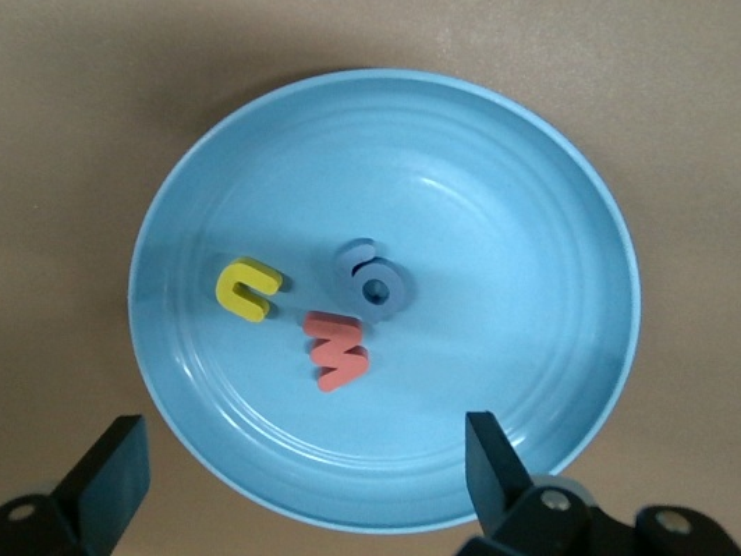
Query: How big is the gap between the gripper tips and the grey-blue rounded letter at [372, 279], in centimetres?
Result: The grey-blue rounded letter at [372, 279] is 7.3 centimeters away.
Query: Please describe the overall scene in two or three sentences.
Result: A round, light blue plate rests on a plain brownish surface and holds three small character-shaped pieces in yellow, red-pink and grey-blue. Black gripper parts are visible at the bottom edge of the photo.
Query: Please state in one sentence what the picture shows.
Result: The picture shows three colourful character-shaped pieces on a round blue plate, with black gripper parts at the lower edge.
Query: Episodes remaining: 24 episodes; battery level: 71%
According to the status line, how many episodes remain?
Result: There are 24 episodes remaining.
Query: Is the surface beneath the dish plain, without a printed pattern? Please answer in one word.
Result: Yes
